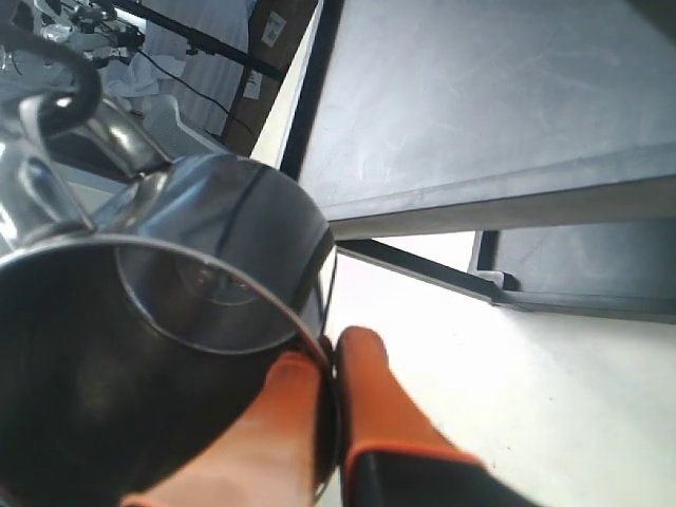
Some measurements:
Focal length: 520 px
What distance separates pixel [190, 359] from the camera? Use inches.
That's 6.4 in.

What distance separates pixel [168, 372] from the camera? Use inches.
That's 6.2 in.

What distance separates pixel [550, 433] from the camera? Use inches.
That's 11.5 in.

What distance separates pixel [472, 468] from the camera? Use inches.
That's 2.7 in.

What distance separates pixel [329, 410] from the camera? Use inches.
That's 4.1 in.

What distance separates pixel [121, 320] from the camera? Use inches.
That's 6.1 in.

